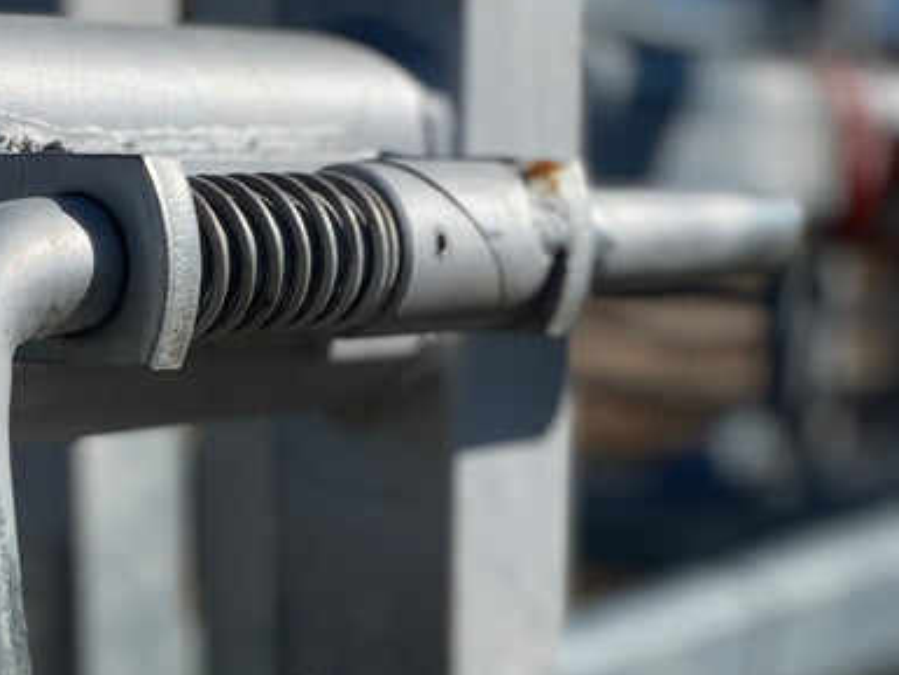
Along the camera's viewing axis, the metal spring coil at (293, 253) is 641 millimetres out.
From the lens, the spot at (29, 386) is about 649 millimetres away.
The spot at (426, 606) appears at a camera distance of 800 millimetres.
Measured in 3D, the distance from the metal spring coil at (293, 253) to the spot at (561, 283) is 114 millimetres.
The spot at (489, 543) sits 803 millimetres from the camera.
From the lens, the spot at (561, 283) is about 737 millimetres away.
A straight line from the spot at (489, 543) to the spot at (29, 386) would be 185 millimetres long.
